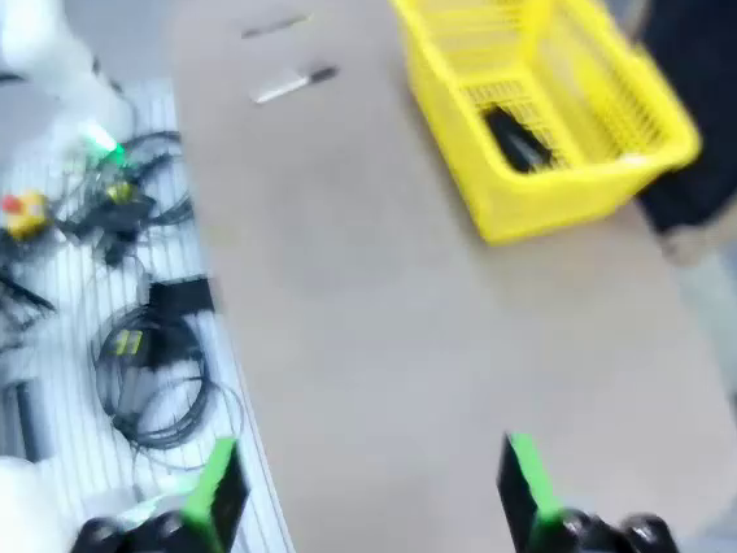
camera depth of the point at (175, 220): 0.768 metres
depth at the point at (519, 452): 0.116 metres
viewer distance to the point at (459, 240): 0.591 metres
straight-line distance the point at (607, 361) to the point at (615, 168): 0.249 metres
